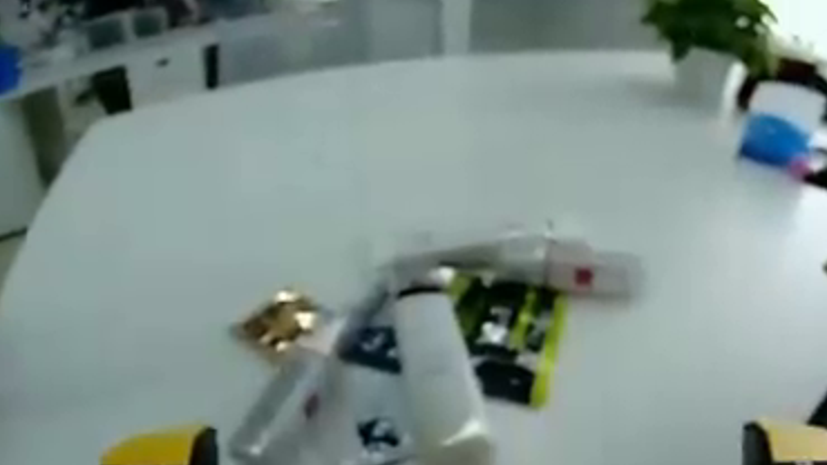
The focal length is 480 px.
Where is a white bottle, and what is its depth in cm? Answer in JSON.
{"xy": [443, 392], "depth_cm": 24.2}
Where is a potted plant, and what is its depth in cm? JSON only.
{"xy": [711, 14], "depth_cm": 88.4}
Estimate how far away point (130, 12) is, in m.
2.484
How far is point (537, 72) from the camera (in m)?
1.136
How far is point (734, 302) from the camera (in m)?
0.370
